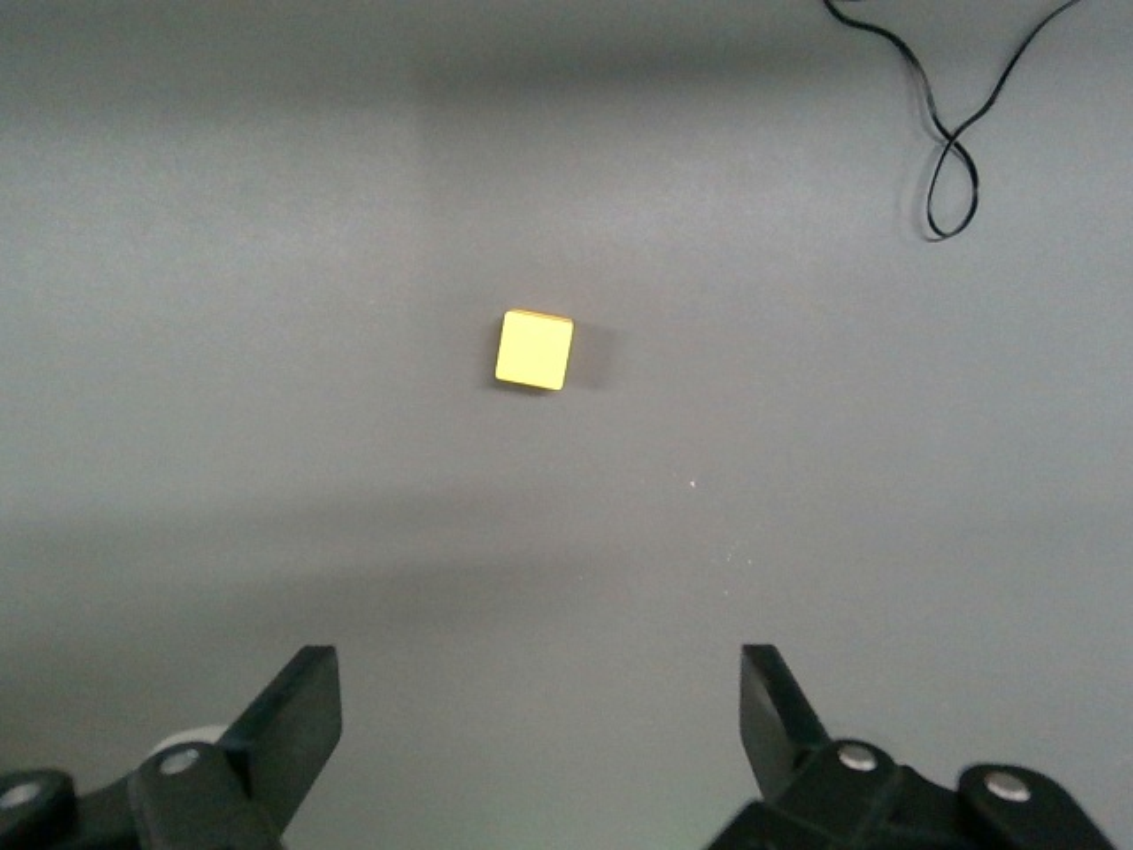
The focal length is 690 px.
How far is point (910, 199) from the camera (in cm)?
53.1
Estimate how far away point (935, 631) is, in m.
0.602
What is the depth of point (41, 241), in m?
0.528
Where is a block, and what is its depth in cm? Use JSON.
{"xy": [537, 337], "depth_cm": 50.0}
